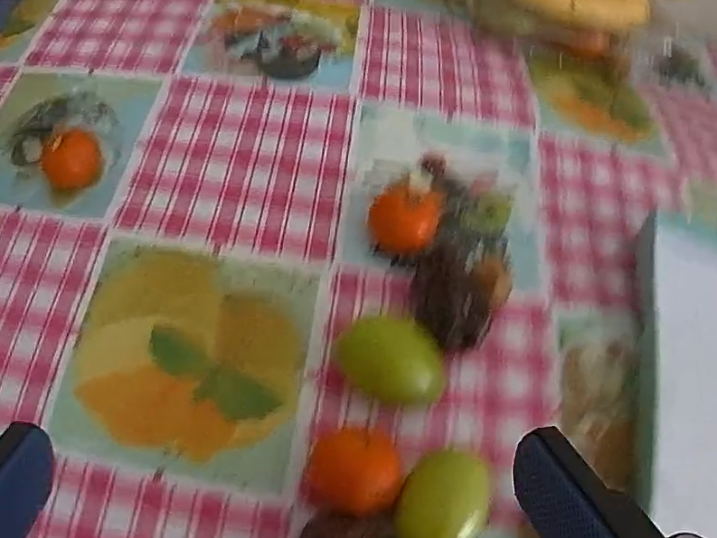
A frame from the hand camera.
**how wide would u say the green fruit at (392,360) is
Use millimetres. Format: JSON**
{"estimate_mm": 48}

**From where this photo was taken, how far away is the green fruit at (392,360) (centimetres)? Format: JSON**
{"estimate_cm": 23.3}

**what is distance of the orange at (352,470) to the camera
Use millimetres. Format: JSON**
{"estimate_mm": 209}

